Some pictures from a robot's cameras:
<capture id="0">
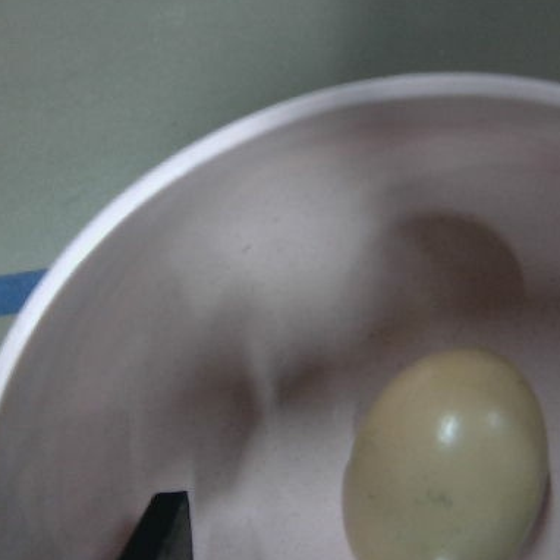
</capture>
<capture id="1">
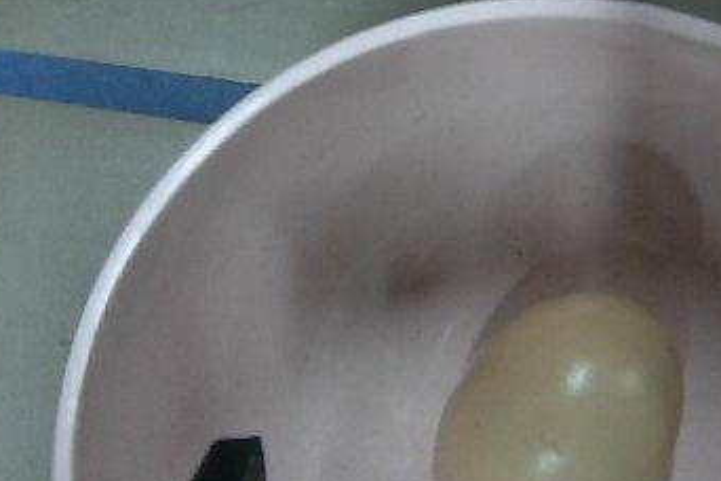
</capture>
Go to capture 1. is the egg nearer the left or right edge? Right
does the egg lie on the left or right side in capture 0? Right
